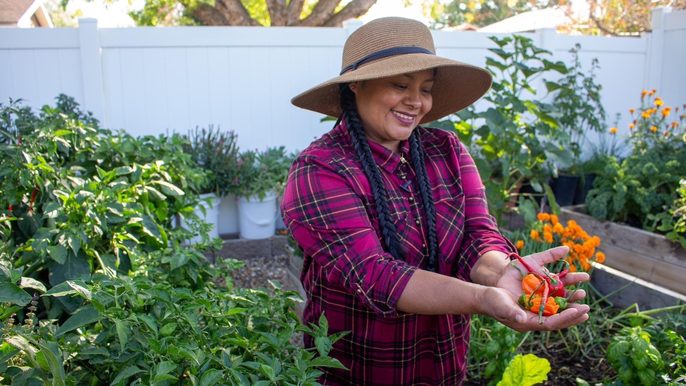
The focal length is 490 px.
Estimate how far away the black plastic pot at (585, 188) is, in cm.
568.0
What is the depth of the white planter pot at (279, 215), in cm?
539.8
